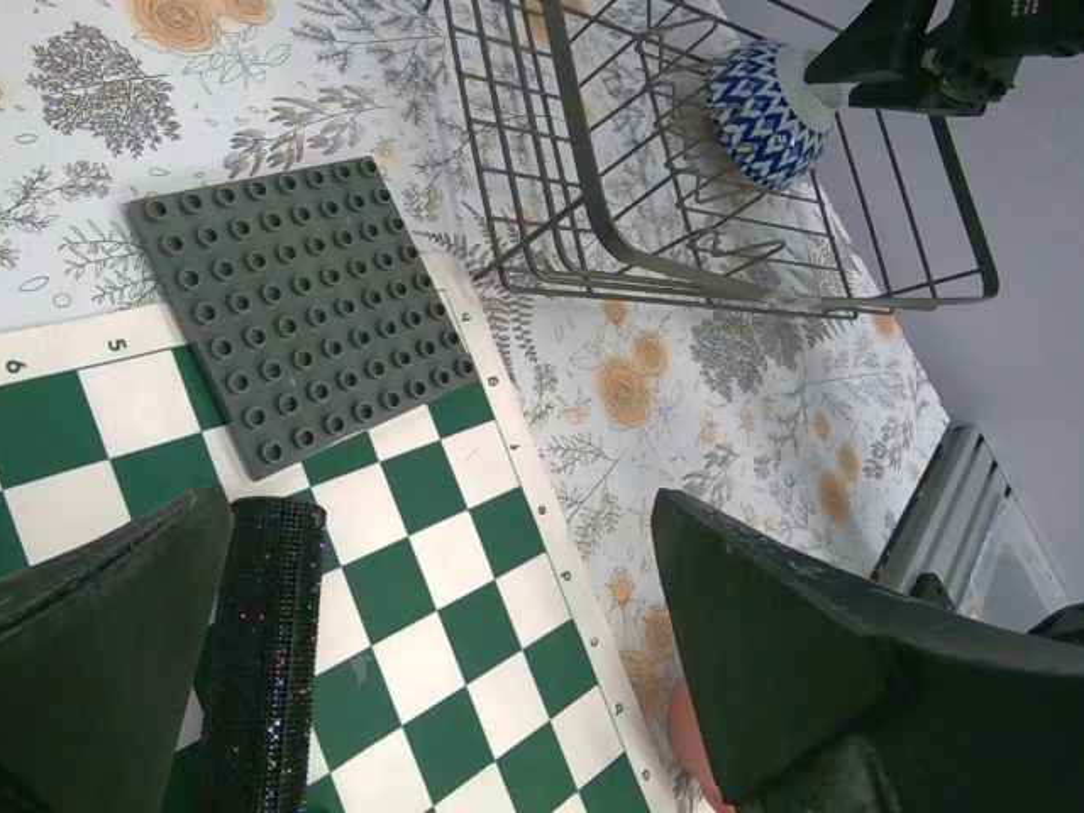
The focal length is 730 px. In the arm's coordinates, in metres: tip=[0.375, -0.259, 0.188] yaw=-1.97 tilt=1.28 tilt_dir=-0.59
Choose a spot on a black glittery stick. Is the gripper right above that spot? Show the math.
Black glittery stick: at (265, 627)
Where the gripper would land: (208, 587)
Offset right in the picture ≈ 0.012 m
Offset up in the picture ≈ -0.016 m
Picture right, in the arm's axes = (cos(yaw), sin(yaw)) = (cos(-1.97), sin(-1.97)) = (-0.389, -0.921)
Picture up, in the arm's axes = (-sin(yaw), cos(yaw)) = (0.921, -0.389)
Move = offset right · picture right + offset up · picture up = 0.012 · (-0.389, -0.921) + (-0.016) · (0.921, -0.389) = (-0.019, -0.005) m
Goal = tip + move = (0.375, -0.259) + (-0.019, -0.005) = (0.356, -0.264) m
Distance to move = √((-0.019)² + (-0.005)²) = 0.01965 m
Lined up (within 0.02 m)? 0.01965 < 0.02, so yes
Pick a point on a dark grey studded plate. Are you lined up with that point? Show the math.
Dark grey studded plate: at (314, 320)
Where the gripper would land: (208, 587)
Offset right in the picture ≈ 0.029 m
Offset up in the picture ≈ 0.117 m
Picture right, in the arm's axes = (cos(yaw), sin(yaw)) = (cos(-1.97), sin(-1.97)) = (-0.389, -0.921)
Picture up, in the arm's axes = (-sin(yaw), cos(yaw)) = (0.921, -0.389)
Move = offset right · picture right + offset up · picture up = 0.029 · (-0.389, -0.921) + 0.117 · (0.921, -0.389) = (0.096, -0.072) m
Goal = tip + move = (0.375, -0.259) + (0.096, -0.072) = (0.471, -0.331) m
Distance to move = √(0.096² + (-0.072)²) = 0.120 m
Lined up (within 0.02 m)? 0.120 ≥ 0.02, so no
